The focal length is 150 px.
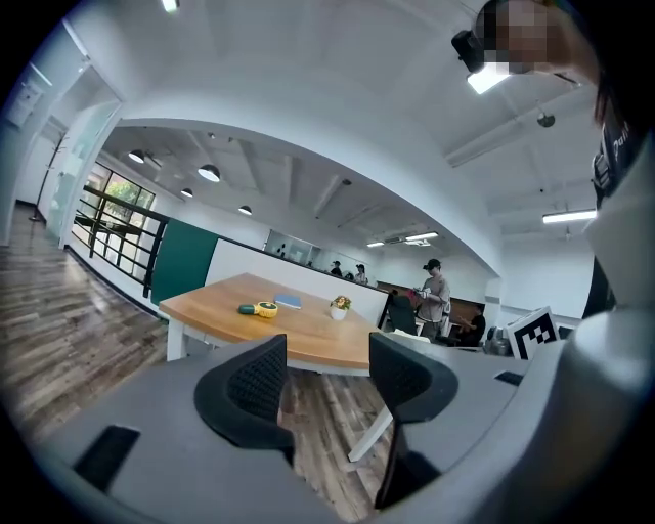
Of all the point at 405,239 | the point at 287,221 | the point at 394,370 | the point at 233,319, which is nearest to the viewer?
the point at 394,370

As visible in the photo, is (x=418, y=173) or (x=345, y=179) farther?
(x=345, y=179)

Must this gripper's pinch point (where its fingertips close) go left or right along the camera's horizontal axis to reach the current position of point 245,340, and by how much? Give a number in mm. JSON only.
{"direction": "left", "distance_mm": 232}

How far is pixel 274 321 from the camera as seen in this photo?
1.831 ft

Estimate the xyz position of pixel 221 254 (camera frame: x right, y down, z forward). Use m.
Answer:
(-0.950, -0.056, 1.252)

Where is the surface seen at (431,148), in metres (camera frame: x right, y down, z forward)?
(1.820, -1.943, 2.047)

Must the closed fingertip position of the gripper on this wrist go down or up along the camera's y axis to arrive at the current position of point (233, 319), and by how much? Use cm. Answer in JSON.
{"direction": "down", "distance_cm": 13.9}

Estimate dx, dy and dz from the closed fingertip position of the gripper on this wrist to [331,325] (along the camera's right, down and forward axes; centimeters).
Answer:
(1.5, 27.6, 63.6)

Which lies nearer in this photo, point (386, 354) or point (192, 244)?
point (386, 354)

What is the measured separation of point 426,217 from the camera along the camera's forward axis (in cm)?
204.8

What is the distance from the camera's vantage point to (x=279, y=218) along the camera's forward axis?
571.6 cm

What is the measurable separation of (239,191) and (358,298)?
5892 millimetres

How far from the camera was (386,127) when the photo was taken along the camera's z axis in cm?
183.7

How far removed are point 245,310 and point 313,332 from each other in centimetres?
28.0

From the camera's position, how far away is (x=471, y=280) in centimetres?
350.6

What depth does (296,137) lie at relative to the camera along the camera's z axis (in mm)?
1501

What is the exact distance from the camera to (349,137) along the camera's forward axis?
1685mm

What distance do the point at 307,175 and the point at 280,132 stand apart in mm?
2711

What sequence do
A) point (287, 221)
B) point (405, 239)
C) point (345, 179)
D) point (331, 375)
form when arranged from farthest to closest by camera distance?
point (287, 221)
point (405, 239)
point (345, 179)
point (331, 375)

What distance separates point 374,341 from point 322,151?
1.980 metres

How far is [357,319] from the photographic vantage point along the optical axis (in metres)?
1.038

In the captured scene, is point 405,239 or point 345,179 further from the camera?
point 405,239

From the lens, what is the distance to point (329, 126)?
5.307 feet

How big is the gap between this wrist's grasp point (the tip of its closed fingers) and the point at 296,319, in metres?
0.610

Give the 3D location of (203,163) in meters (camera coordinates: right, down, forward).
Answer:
(-3.883, -3.072, 3.645)

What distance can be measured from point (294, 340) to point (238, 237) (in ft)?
19.741

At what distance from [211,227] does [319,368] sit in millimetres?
6397
